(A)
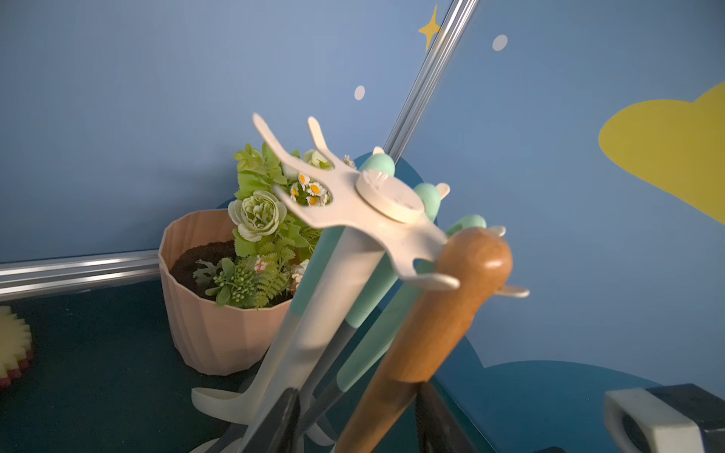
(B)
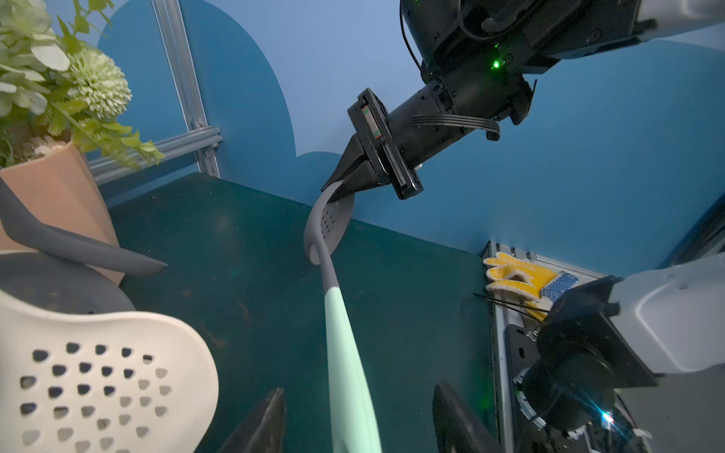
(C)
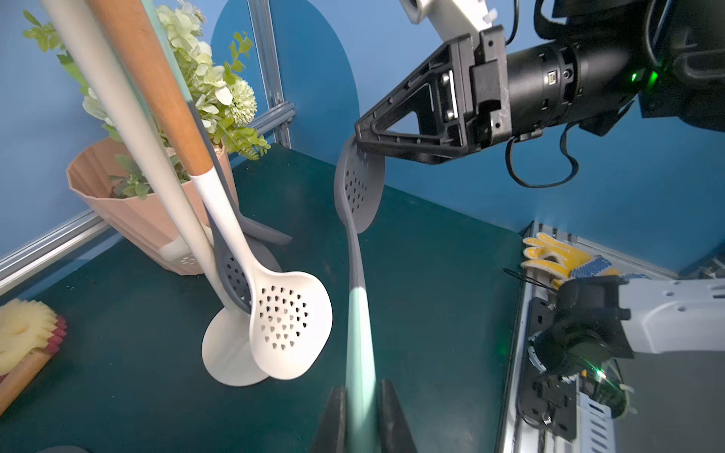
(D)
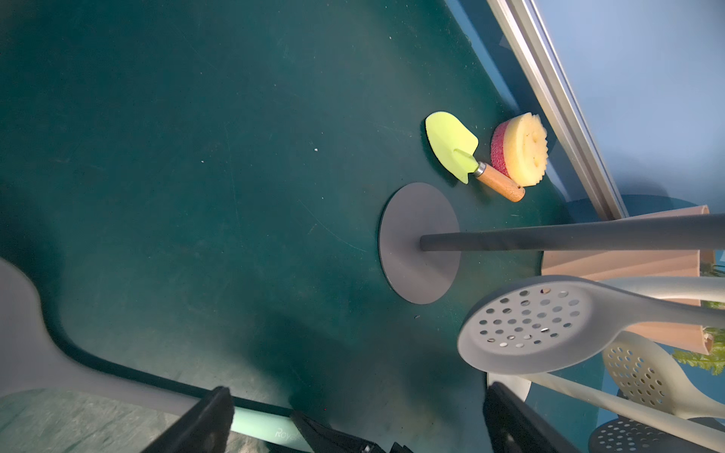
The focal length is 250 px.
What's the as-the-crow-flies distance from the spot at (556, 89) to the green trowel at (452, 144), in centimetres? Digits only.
15.7
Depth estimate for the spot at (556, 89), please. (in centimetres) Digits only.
33.7
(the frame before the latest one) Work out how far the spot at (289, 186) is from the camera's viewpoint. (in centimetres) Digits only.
61.7
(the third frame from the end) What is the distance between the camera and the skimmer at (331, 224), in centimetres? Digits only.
28.6
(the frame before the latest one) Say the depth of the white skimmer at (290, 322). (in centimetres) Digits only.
27.5
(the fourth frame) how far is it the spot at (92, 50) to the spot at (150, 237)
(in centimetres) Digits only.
11.6
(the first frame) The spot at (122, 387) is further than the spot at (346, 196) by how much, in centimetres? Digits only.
23.4
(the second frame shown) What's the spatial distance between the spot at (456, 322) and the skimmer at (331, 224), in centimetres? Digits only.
23.6
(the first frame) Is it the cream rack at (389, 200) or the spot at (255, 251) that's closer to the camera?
cream rack at (389, 200)
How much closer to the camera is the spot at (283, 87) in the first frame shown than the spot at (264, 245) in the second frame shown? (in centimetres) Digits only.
6.0
